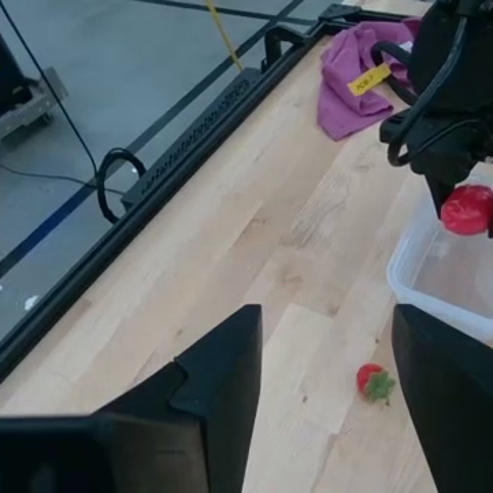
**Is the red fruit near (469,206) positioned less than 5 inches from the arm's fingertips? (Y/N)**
N

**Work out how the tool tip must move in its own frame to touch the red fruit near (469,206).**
5.7 inches right, 1.6 inches down and 11.1 inches forward

